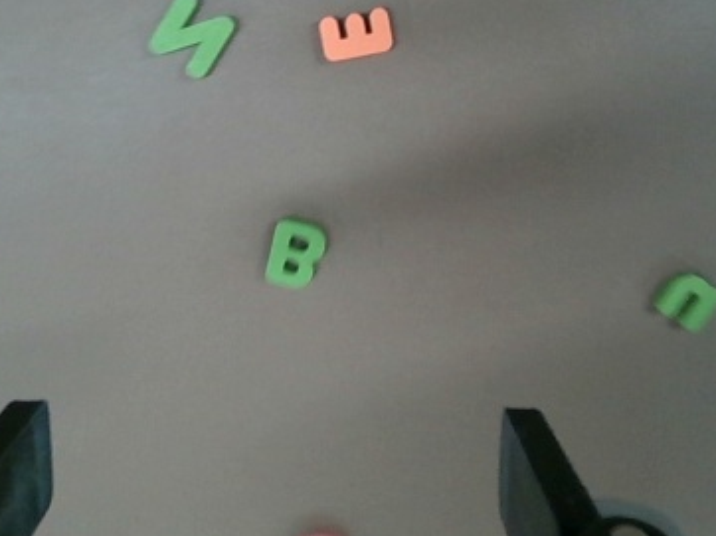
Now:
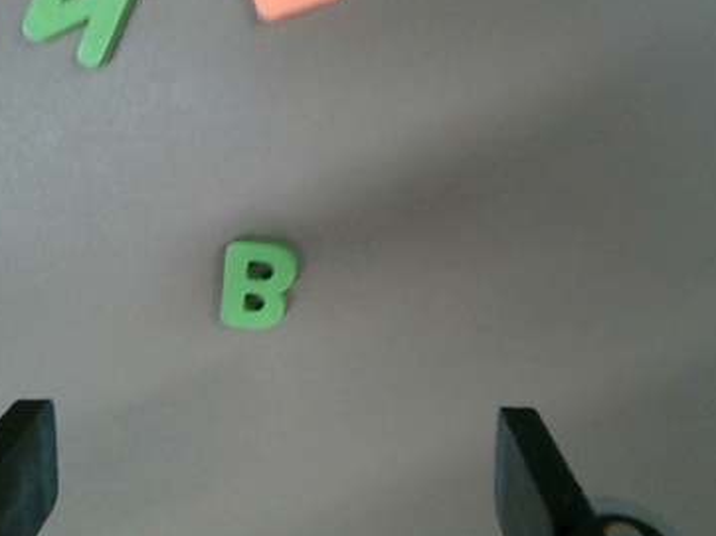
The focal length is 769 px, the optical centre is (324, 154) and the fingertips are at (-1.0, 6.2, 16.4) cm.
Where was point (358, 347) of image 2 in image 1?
[363, 309]
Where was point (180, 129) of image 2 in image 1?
[254, 131]
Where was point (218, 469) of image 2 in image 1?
[244, 390]
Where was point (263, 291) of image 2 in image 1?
[299, 259]
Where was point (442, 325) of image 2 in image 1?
[427, 301]
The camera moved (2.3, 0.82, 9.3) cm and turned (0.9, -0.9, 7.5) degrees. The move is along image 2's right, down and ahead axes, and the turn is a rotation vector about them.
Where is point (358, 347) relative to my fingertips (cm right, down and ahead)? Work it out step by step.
Same point in image 1: (363, 309)
Lens distortion: small
Without the rotation = (363, 309) rotated by (-0.9, 0.9, -7.5) degrees = (396, 315)
Disparity in x = 396 - 358 = 38 px
Pixels from centre = 396 - 324 = 72 px
Depth = (focal length * move right - pixels from centre * move ahead) / disparity = (769 * 2.3 - 72 * 9.3) / 38 = (1768.7 - 669.6) / 38 = 1099.1 / 38 = 28.9 cm
Right of the camera = (x - centre x) * depth / focal length = (358 - 324) * 28.9 / 769 = 1.3 cm
Down from the camera = (y - centre y) * depth / focal length = (347 - 154) * 28.9 / 769 = 7.3 cm
From the fingertips = (right, down, depth) - fingertips = (1.3, 7.3, 28.9) - (-1.0, 6.2, 16.4) = (2.3, 1.1, 12.5) cm
Between the fingers? no
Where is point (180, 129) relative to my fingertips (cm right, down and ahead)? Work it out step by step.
Same point in image 1: (254, 131)
Lens distortion: small
Without the rotation = (254, 131) rotated by (-0.9, 0.9, -7.5) degrees = (265, 152)
Disparity in x = 265 - 180 = 85 px
Pixels from centre = 265 - 324 = -59 px
Depth = (focal length * move right - pixels from centre * move ahead) / disparity = (769 * 2.3 - (-59) * 9.3) / 85 = (1768.7 - (-548.7)) / 85 = 2317.4 / 85 = 27.3 cm
Right of the camera = (x - centre x) * depth / focal length = (180 - 324) * 27.3 / 769 = -5.1 cm
Down from the camera = (y - centre y) * depth / focal length = (129 - 154) * 27.3 / 769 = -0.9 cm
From the fingertips = (right, down, depth) - fingertips = (-5.1, -0.9, 27.3) - (-1.0, 6.2, 16.4) = (-4.1, -7.1, 10.9) cm
Between the fingers? no
